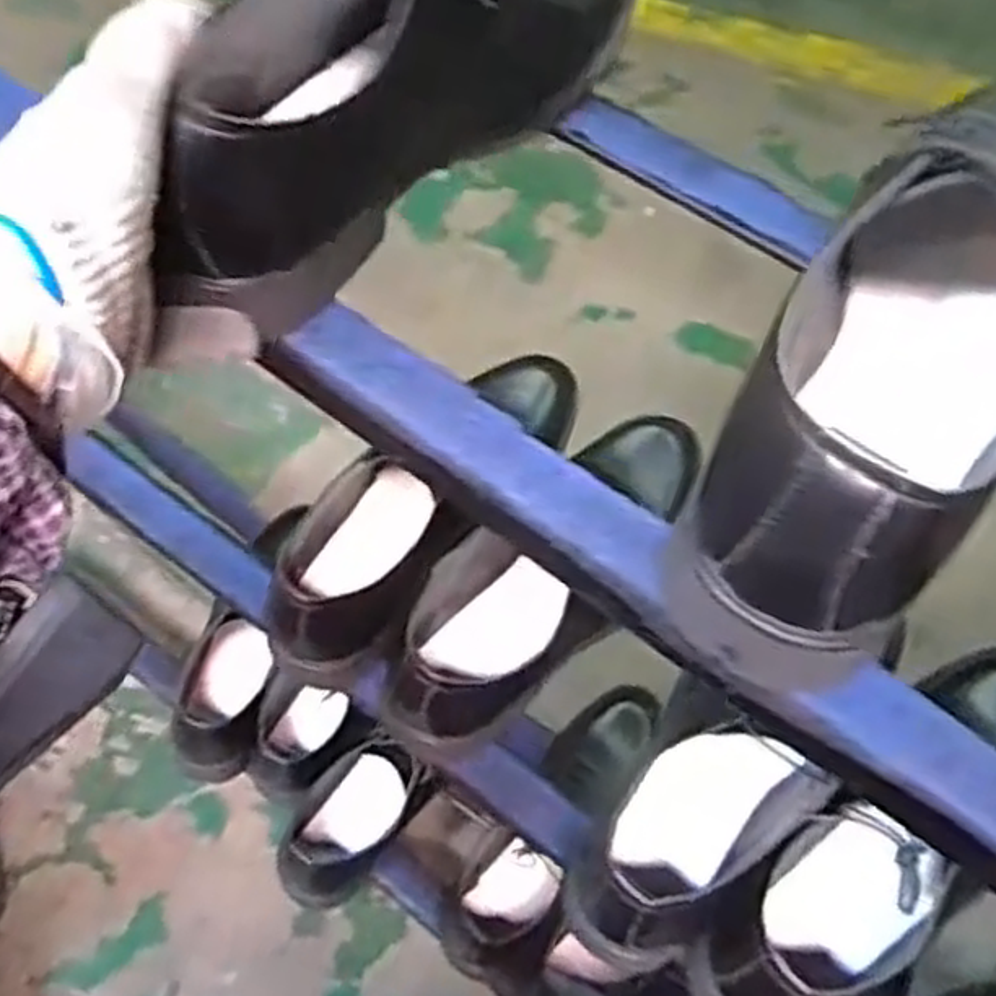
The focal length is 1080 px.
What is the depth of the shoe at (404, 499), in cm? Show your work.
Edge pixels: (552, 359), (280, 665)
True size parallel to the image plane ~ 25.5 cm
Apparent size = sqrt((552 - 280)**2 + (665 - 359)**2) = 409 px
Depth = focal length * true size / apparent size = 1080 * 25.5 / 409 = 67.3 cm
